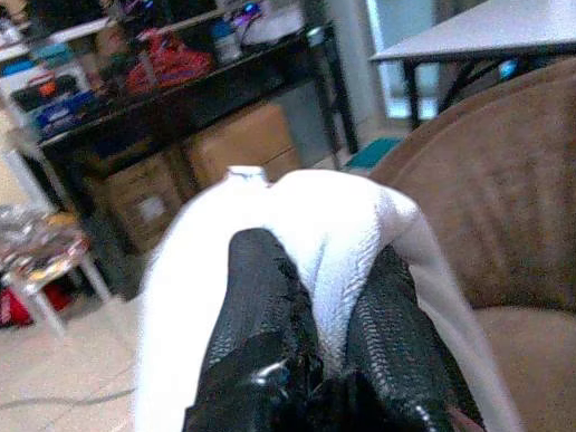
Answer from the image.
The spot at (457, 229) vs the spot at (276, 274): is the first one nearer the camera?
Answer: No.
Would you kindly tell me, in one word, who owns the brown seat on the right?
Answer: Unknown
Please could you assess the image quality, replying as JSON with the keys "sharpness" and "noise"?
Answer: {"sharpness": "blurry", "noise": "grainy"}
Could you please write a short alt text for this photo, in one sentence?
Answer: Dark gripper fingers hold a white cloth in a cluttered room with a brown seat and cardboard boxes.
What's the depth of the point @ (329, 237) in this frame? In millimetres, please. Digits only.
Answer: 72
